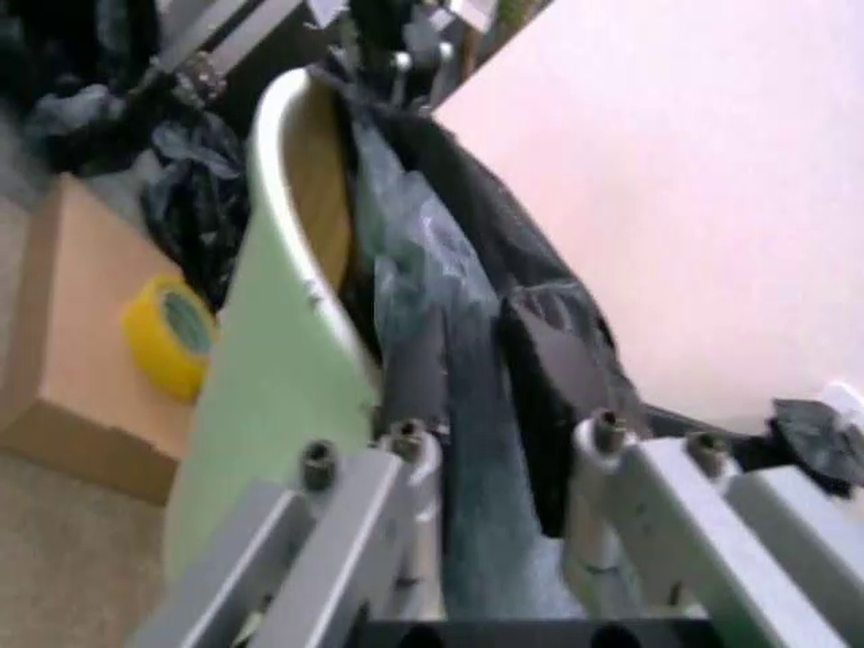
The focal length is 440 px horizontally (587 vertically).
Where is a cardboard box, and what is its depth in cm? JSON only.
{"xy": [83, 412], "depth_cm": 42.4}
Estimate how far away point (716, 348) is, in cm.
44.4
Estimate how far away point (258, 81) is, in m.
1.032
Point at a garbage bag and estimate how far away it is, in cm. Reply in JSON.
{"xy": [196, 205], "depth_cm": 85.3}
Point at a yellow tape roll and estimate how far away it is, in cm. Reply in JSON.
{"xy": [169, 327], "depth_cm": 54.0}
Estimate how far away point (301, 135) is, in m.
0.222
